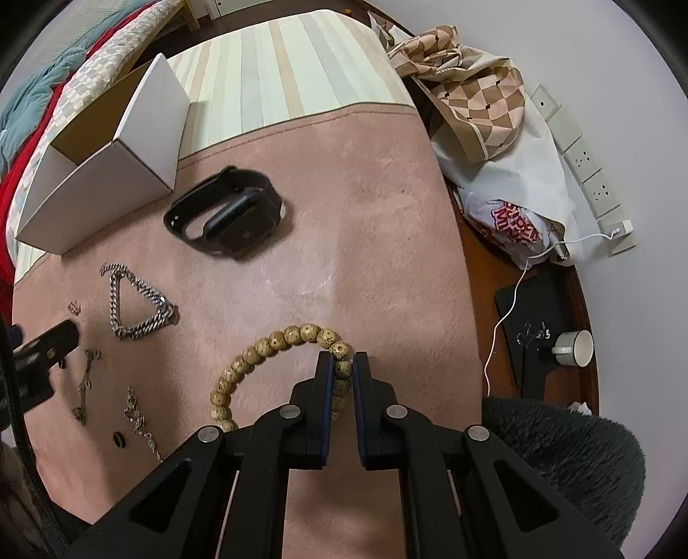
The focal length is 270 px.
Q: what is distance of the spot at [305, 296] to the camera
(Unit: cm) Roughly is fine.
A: 14 cm
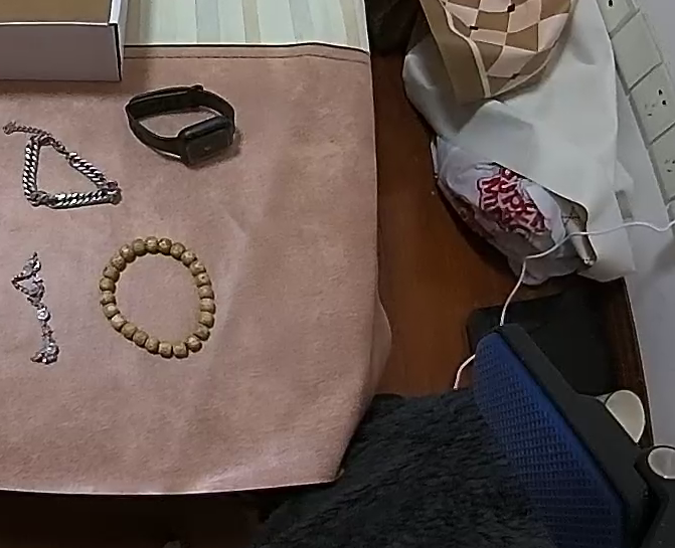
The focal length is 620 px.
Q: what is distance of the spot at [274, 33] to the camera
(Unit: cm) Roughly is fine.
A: 47 cm
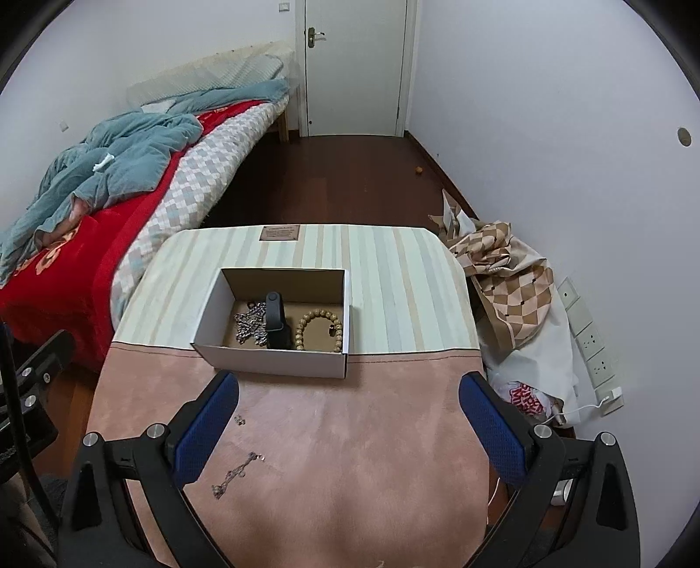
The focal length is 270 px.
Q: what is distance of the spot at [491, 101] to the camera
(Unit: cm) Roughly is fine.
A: 86 cm
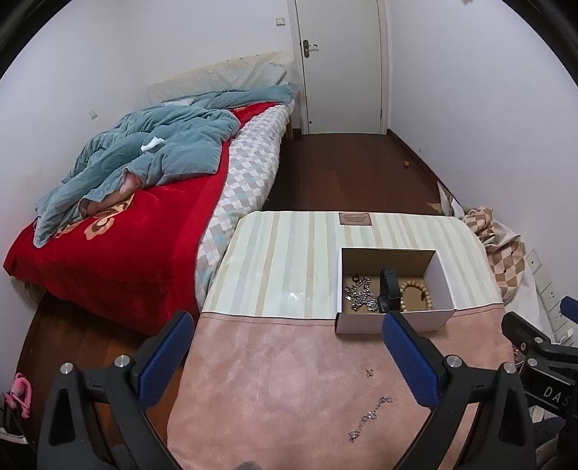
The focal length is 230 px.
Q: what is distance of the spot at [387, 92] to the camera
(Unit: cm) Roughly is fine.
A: 193 cm
